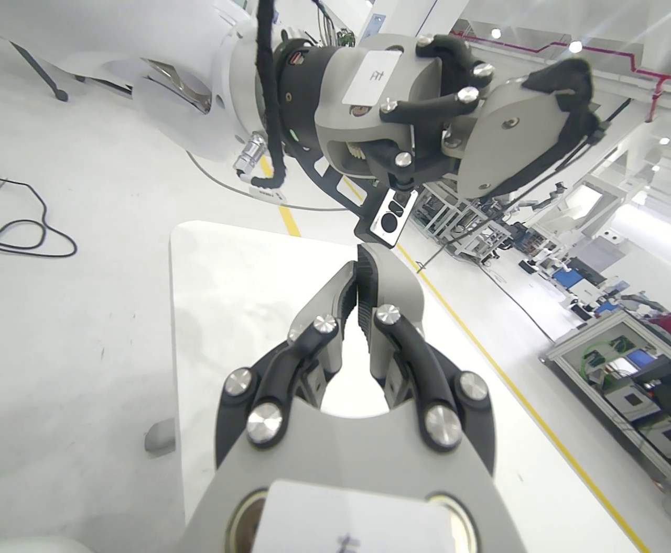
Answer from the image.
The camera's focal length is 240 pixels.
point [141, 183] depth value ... 128.6 cm.
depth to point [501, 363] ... 211.4 cm.
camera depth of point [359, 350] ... 36.9 cm.
